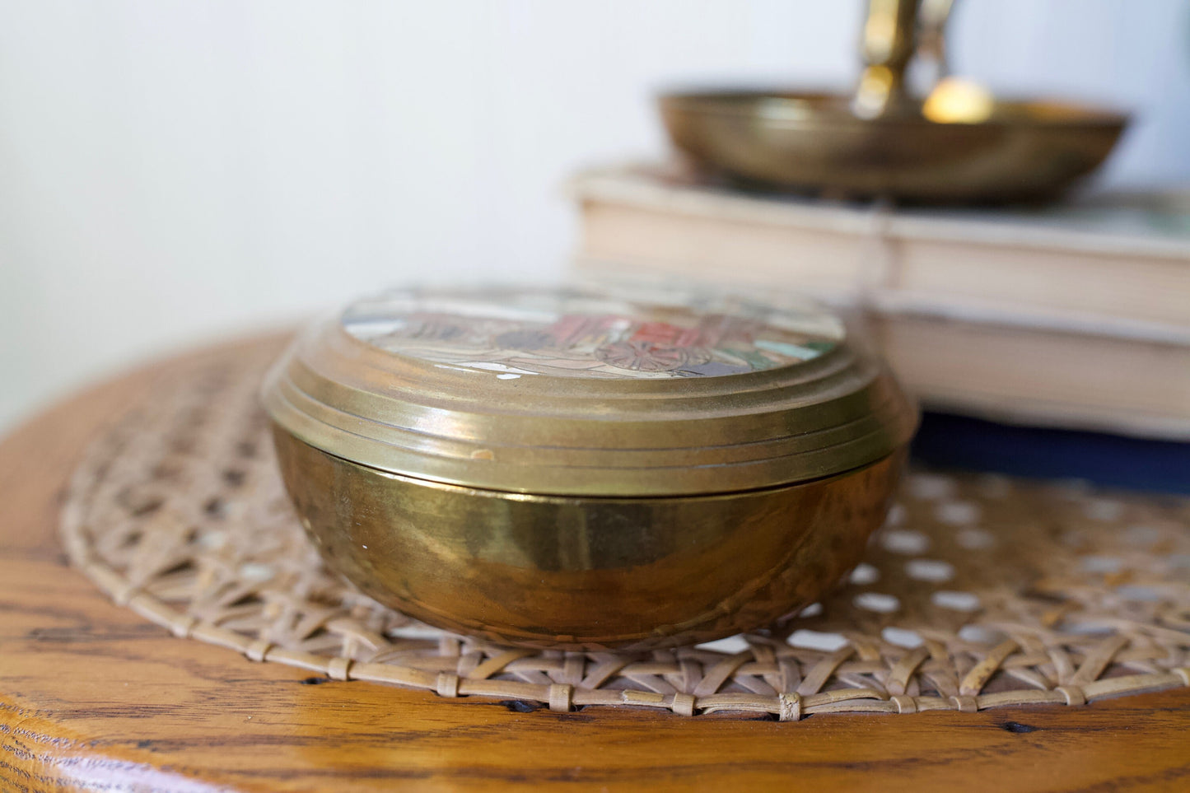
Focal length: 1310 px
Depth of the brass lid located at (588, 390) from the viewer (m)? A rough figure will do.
0.26
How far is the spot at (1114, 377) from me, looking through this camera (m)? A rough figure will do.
0.36
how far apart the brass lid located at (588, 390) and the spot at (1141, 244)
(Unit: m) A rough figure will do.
0.17
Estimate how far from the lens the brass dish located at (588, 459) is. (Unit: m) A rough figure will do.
0.24
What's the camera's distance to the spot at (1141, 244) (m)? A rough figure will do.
0.34
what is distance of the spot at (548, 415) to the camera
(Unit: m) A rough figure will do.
0.25
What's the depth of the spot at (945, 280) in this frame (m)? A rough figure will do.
0.37
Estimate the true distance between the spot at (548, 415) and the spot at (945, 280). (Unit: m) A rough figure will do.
0.17
